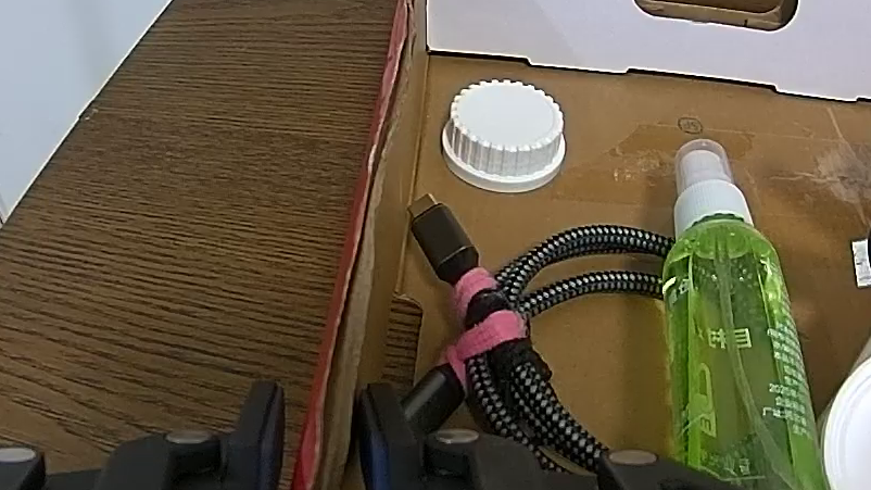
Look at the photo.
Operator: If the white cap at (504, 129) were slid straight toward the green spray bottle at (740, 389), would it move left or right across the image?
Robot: right
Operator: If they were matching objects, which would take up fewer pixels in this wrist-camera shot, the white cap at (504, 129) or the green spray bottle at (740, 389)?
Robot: the white cap
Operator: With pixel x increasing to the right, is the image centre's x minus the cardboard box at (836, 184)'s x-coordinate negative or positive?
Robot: negative
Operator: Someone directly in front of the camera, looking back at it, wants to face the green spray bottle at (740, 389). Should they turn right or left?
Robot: left
